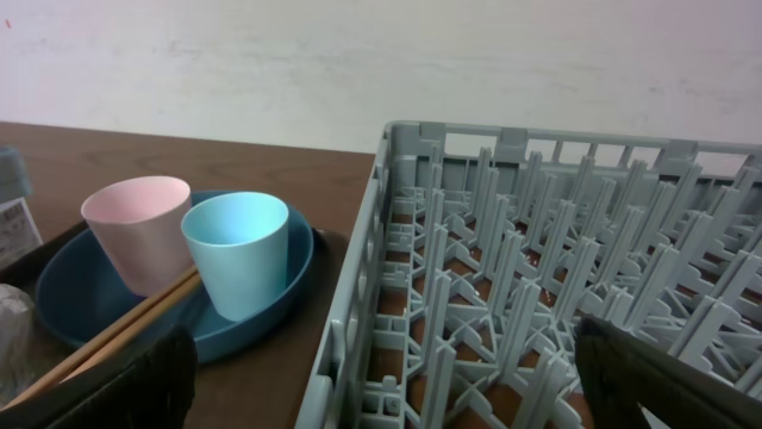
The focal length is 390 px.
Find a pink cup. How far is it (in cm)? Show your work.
Location: (123, 227)
Edge pixels: (107, 254), (190, 202)
Size in the image = sqrt((190 - 107)^2 + (254 - 202)^2) = 98 px
Physical size: about 7.1 cm
Distance = focal length * physical size / size in the image = 390 * 7.1 / 98 = 28.3 cm
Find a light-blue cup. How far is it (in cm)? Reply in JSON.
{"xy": [236, 224], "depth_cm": 31.4}
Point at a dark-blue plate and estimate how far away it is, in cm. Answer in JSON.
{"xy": [86, 298], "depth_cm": 30.4}
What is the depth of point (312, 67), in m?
0.56
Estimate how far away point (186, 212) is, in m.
0.31
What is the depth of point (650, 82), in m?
0.51
